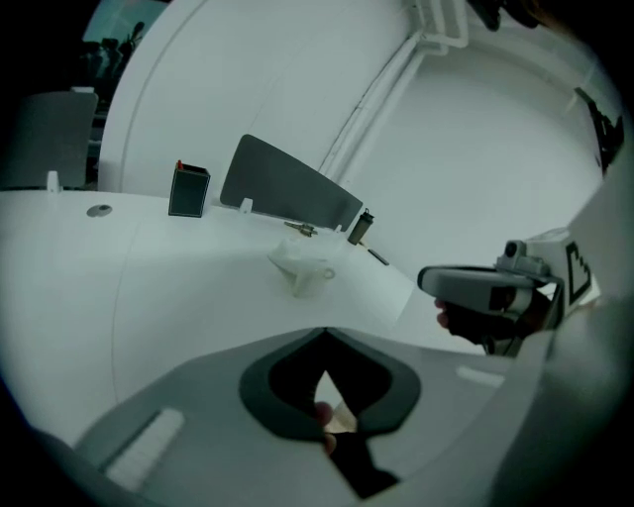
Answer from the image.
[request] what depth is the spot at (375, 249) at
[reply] approx. 1.069 m
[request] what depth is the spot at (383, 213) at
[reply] approx. 1.014 m
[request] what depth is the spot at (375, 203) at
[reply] approx. 1.035 m
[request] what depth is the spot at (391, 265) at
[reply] approx. 0.990 m
